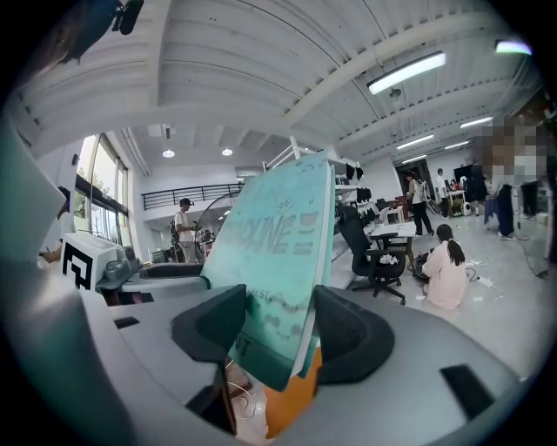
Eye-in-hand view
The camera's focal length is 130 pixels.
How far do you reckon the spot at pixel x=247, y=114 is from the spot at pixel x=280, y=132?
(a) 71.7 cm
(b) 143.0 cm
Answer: (a) 71.7 cm
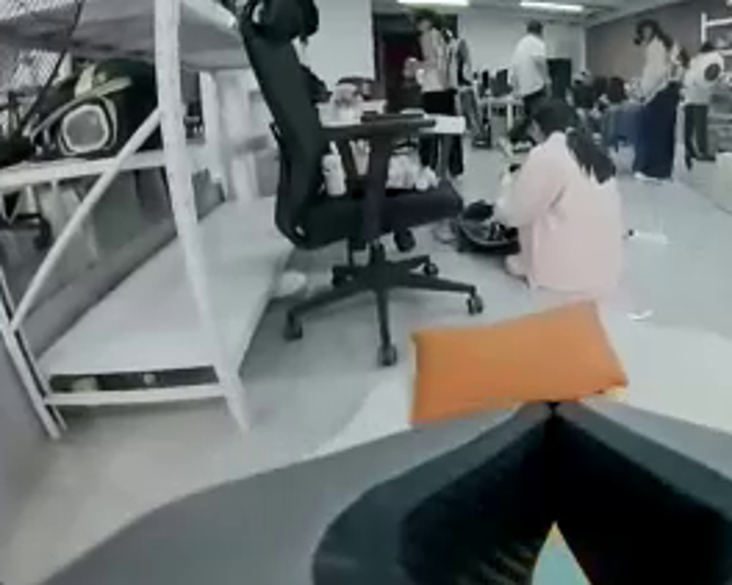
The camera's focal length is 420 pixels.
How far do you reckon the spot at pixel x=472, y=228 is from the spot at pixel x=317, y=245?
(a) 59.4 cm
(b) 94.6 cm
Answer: (b) 94.6 cm
